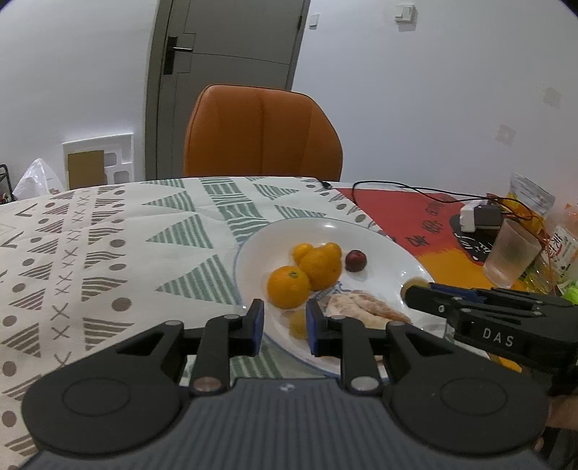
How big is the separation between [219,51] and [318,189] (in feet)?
4.296

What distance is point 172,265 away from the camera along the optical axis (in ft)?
0.842

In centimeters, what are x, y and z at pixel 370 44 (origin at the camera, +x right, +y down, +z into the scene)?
(37.1, -86.5, 90.7)

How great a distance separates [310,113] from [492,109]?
1.878ft

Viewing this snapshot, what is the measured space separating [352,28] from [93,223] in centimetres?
134.3

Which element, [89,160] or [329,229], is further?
[89,160]

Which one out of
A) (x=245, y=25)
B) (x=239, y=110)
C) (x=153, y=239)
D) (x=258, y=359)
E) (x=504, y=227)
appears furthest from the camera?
(x=245, y=25)

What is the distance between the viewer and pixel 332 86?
47.27 inches

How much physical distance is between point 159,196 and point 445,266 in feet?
1.491

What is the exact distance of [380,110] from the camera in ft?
3.176

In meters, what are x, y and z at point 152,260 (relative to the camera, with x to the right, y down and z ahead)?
(-0.140, 0.019, 0.256)

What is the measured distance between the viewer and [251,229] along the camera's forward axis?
33.5cm

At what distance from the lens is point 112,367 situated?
0.187ft

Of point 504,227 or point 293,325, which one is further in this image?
point 504,227

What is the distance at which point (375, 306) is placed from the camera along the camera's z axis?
0.759 ft

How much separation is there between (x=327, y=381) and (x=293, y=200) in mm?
381

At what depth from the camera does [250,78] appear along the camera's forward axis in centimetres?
140.2

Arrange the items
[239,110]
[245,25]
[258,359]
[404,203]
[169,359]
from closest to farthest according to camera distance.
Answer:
[169,359], [258,359], [404,203], [239,110], [245,25]

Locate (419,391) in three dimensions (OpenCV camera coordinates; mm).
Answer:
(32, 36, 52)

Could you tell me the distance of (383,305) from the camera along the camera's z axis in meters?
0.237

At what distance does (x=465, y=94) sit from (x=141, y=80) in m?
1.526

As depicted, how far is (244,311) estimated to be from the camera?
0.230 m
